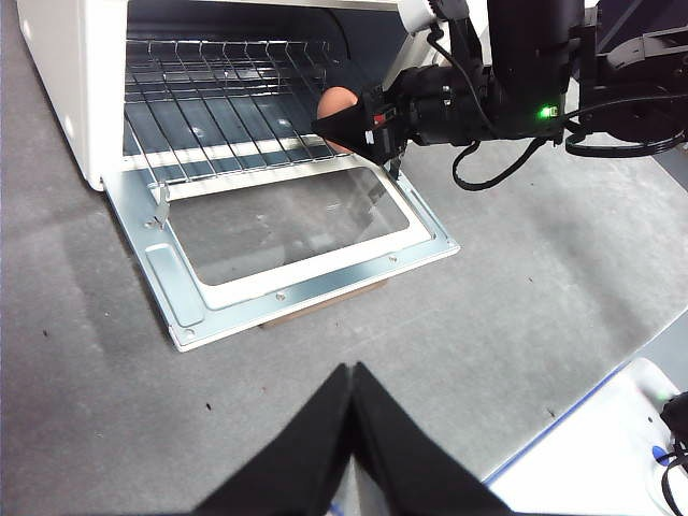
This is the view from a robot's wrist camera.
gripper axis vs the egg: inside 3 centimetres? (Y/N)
N
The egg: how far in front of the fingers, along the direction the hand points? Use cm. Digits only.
38.4
